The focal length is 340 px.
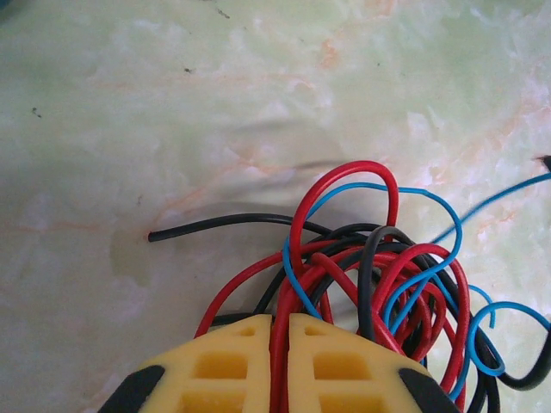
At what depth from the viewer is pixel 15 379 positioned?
0.098 meters

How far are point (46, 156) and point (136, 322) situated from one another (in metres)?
0.061

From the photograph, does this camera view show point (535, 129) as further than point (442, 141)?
Yes

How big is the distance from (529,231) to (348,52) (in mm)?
140

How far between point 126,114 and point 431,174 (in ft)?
0.456

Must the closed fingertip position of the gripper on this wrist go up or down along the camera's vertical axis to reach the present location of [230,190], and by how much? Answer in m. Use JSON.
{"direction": "up", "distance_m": 0.036}

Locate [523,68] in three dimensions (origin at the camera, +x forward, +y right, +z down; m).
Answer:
(0.202, 0.149, -0.083)

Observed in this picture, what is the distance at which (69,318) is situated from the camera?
0.344ft

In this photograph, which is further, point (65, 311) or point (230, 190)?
point (230, 190)

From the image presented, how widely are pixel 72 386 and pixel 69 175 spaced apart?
0.066m

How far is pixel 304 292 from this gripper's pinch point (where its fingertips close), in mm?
9

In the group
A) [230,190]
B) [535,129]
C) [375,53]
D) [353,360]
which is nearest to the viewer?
[353,360]

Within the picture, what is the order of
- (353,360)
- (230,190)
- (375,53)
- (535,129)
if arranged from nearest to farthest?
(353,360)
(230,190)
(375,53)
(535,129)

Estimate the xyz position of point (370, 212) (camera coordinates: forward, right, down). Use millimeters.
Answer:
(150, 42, 3)

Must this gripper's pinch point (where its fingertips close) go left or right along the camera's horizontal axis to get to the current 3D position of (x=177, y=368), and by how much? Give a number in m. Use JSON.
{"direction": "left", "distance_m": 0.020}

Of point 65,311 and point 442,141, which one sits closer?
point 65,311

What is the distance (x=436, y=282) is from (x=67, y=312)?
124mm

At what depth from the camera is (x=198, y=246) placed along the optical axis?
0.400ft

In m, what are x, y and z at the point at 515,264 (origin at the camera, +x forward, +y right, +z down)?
(0.179, 0.128, 0.031)

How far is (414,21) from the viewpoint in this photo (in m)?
0.174

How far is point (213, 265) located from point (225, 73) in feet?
0.246

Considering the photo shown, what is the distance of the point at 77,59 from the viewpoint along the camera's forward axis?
0.115 m

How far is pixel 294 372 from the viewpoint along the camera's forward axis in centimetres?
6.2

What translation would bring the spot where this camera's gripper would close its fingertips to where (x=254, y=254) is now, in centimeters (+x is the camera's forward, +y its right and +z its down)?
(3.4, -0.9, -1.2)

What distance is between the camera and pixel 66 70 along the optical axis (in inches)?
4.46

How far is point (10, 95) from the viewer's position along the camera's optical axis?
0.350ft

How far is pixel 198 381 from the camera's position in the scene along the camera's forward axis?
0.195 ft
